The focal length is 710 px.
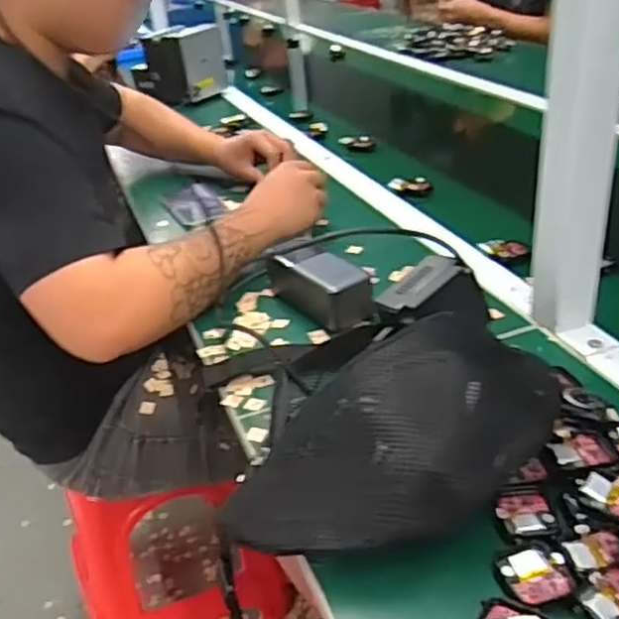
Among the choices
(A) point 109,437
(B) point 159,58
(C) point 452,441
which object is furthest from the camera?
(B) point 159,58

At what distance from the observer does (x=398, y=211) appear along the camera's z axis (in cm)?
97.0

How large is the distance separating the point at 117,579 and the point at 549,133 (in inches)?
35.81

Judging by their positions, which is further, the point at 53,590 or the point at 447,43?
the point at 447,43

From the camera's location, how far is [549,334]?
0.672 m

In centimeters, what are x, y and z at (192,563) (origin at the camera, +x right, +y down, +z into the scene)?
(-23.3, 50.9, 140.0)

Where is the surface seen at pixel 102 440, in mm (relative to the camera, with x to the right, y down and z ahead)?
(-271, 172, 917)

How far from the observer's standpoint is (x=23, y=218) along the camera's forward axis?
695 millimetres

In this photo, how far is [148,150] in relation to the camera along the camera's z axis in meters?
1.174

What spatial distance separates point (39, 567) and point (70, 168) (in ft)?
3.387

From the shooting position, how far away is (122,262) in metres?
0.698

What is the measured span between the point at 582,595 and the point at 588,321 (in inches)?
12.05

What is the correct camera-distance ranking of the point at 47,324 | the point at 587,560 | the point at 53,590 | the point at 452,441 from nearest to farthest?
the point at 587,560 → the point at 452,441 → the point at 47,324 → the point at 53,590

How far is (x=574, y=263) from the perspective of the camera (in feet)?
2.097

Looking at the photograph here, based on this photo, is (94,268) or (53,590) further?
(53,590)

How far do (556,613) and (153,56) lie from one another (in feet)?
4.820

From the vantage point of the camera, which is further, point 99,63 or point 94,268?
point 99,63

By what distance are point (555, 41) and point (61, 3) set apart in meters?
0.538

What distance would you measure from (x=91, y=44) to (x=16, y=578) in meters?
1.079

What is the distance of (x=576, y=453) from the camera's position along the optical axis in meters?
0.508

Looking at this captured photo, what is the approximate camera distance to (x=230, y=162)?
1.098 meters

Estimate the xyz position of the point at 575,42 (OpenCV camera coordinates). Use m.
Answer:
(0.200, -0.201, 0.553)

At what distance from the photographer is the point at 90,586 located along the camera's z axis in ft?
3.716
